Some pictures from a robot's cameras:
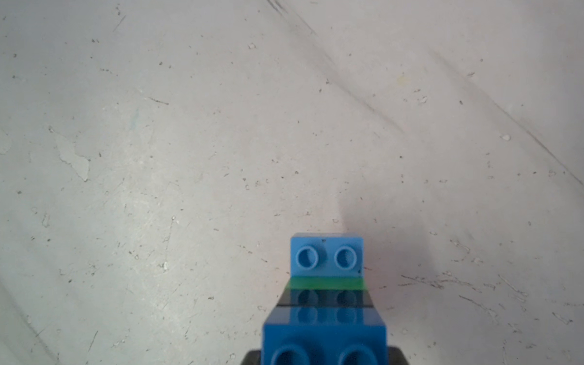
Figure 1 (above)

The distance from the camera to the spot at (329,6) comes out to 205 millimetres.
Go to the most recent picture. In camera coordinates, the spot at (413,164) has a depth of 193 millimetres.
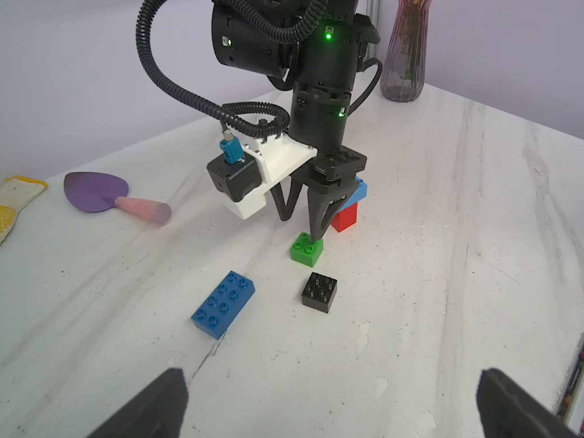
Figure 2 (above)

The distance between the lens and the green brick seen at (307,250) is 379 millimetres.
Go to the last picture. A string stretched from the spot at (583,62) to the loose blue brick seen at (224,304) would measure 788 millimetres.
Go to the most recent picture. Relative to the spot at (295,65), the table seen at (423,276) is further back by 78 millimetres.
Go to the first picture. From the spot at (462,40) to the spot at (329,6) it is 85 millimetres.
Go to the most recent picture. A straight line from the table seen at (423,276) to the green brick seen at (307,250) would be 151 millimetres long.
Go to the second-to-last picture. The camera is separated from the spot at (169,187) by 210 millimetres.
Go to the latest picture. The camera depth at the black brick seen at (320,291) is 337 millimetres.
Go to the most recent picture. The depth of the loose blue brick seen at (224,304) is 339 millimetres.
